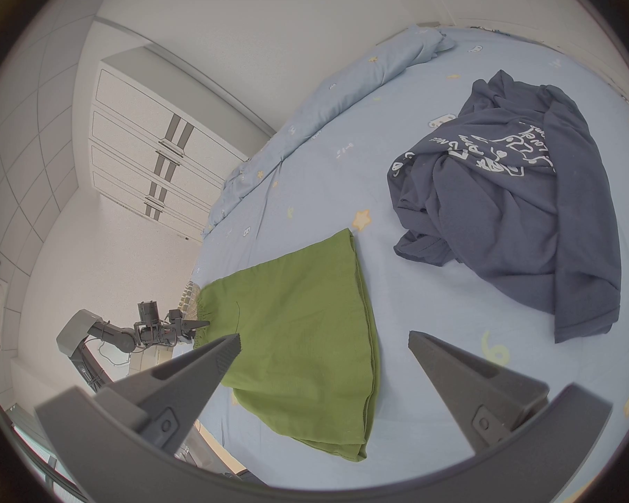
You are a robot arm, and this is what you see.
Query: Give me the depth of point column 385, row 171. (Unit: centimeters) Tell me briefly.
Result: 26.6 centimetres.
Query: From this vantage point, how far off is point column 288, row 213? (Unit: centimeters) Tell me briefly.
Result: It's about 42.8 centimetres away.
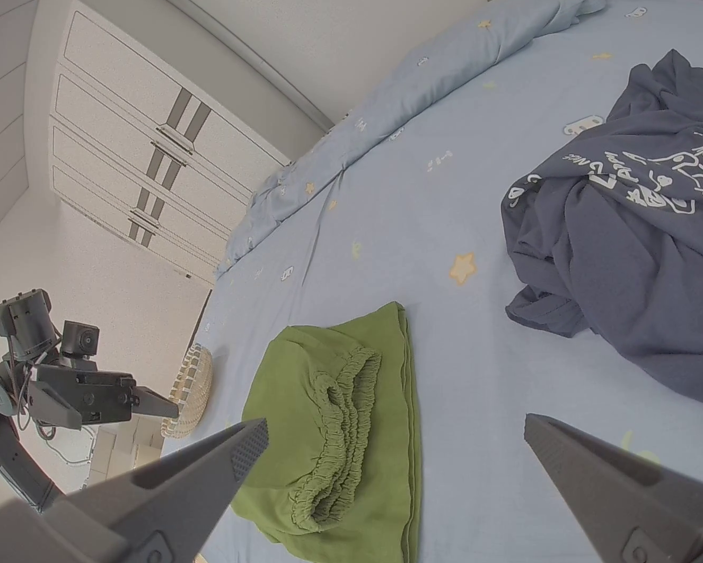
Query: Give me the depth of point column 442, row 141. (Unit: centimeters) Tell me briefly.
Result: 43.0 centimetres.
Query: From this vantage point, how far off is point column 263, row 325? (Unit: centimeters) Tell me briefly.
Result: It's about 57.1 centimetres away.
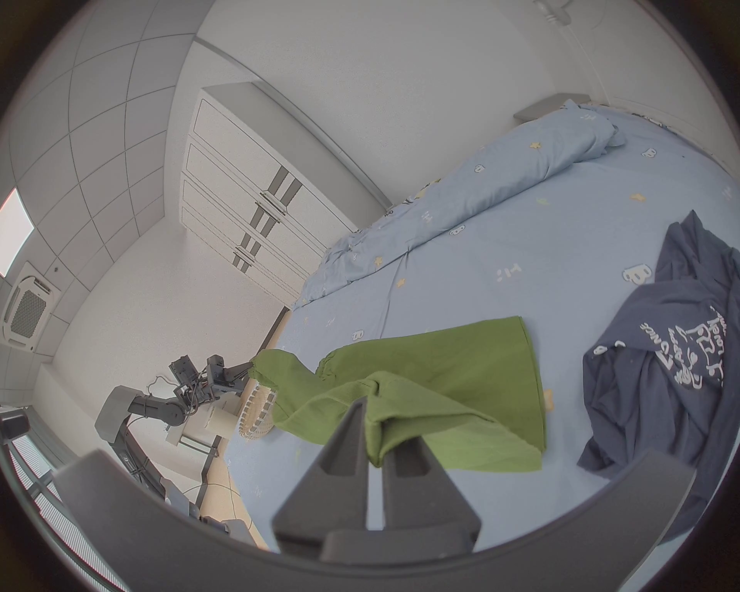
Query: Give me the depth of point column 296, row 134. (Unit: centimeters) Tell me briefly.
Result: 112.5 centimetres.
Query: From this vantage point, how far off is point column 542, row 374? (Unit: centimeters) Tell me briefly.
Result: It's about 18.9 centimetres away.
